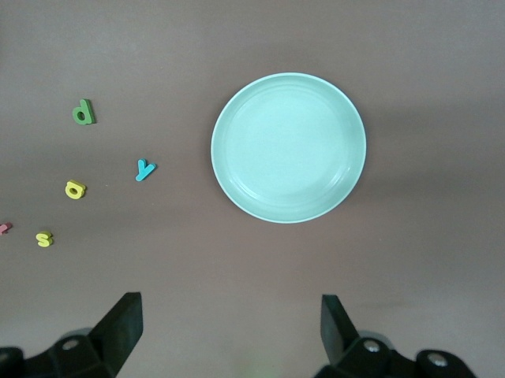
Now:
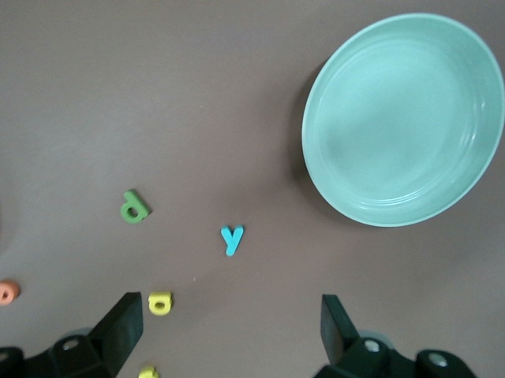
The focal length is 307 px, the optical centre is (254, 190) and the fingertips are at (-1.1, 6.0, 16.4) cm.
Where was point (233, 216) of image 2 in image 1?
[151, 154]
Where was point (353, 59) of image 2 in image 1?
[276, 89]
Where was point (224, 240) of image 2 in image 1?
[138, 167]
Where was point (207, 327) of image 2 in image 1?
[102, 224]
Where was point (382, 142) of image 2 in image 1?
[275, 157]
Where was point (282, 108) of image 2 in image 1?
[215, 98]
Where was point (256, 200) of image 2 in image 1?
[172, 151]
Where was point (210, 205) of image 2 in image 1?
[138, 139]
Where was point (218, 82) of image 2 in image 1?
[179, 56]
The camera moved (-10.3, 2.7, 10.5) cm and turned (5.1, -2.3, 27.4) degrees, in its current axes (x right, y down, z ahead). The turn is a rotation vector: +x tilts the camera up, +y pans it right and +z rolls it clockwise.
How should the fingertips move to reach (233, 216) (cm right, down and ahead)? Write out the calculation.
Same point in image 1: (151, 154)
Lens distortion: small
With the camera's turn undone = (151, 154) rotated by (-5.1, 2.3, -27.4) degrees = (165, 229)
Disparity in x = 165 - 233 = -68 px
Pixels from centre = 165 - 254 = -89 px
Depth = (focal length * move right - pixels from centre * move ahead) / disparity = (307 * (-10.3) - (-89) * 10.5) / (-68) = (-3162.1 - (-934.5)) / (-68) = -2227.6 / (-68) = 32.8 cm
Right of the camera = (x - centre x) * depth / focal length = (233 - 254) * 32.8 / 307 = -2.2 cm
Down from the camera = (y - centre y) * depth / focal length = (216 - 190) * 32.8 / 307 = 2.8 cm
From the fingertips = (right, down, depth) - fingertips = (-2.2, 2.8, 32.8) - (-1.1, 6.0, 16.4) = (-1.1, -3.2, 16.4) cm
Would the fingertips close on that exact spot? no
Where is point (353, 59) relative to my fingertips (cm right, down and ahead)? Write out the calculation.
Same point in image 1: (276, 89)
Lens distortion: small
With the camera's turn undone = (276, 89) rotated by (-5.1, 2.3, -27.4) degrees = (246, 116)
Disparity in x = 246 - 353 = -107 px
Pixels from centre = 246 - 254 = -8 px
Depth = (focal length * move right - pixels from centre * move ahead) / disparity = (307 * (-10.3) - (-8) * 10.5) / (-107) = (-3162.1 - (-84)) / (-107) = -3078.1 / (-107) = 28.8 cm
Right of the camera ≈ 9.4 cm
Down from the camera ≈ -12.4 cm
From the fingertips = (right, down, depth) - fingertips = (9.4, -12.4, 28.8) - (-1.1, 6.0, 16.4) = (10.5, -18.4, 12.4) cm
Would the fingertips close on that exact spot? no
